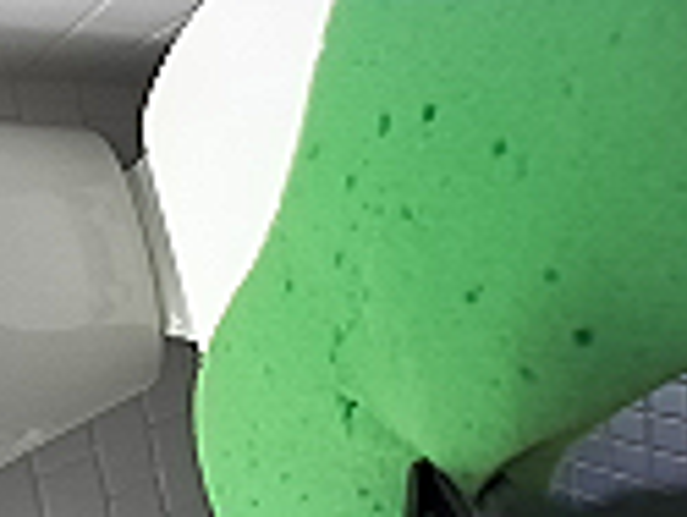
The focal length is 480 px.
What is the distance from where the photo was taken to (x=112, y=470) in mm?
749

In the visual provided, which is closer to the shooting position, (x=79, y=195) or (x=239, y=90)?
(x=239, y=90)

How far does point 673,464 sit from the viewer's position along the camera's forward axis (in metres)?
0.367

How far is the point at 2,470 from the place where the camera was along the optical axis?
25.62 inches

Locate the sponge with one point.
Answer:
[535,250]

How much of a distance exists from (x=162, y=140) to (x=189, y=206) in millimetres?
66

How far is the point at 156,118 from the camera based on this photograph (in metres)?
0.444

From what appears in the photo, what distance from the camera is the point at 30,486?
26.50 inches

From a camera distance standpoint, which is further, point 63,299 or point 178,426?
point 178,426

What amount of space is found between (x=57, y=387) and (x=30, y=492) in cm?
25.8

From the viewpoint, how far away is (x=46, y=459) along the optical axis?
68.7 centimetres

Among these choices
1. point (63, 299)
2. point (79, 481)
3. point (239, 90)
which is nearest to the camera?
point (239, 90)

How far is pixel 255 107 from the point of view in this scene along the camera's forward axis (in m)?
0.363

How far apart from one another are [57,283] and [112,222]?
0.285ft

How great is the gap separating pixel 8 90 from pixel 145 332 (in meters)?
0.369

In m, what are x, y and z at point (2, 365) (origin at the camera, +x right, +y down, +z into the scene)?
(-0.340, 0.108, 0.493)

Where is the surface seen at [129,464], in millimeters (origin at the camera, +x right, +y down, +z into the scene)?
(-337, 325, 767)

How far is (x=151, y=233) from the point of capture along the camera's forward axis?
0.588m
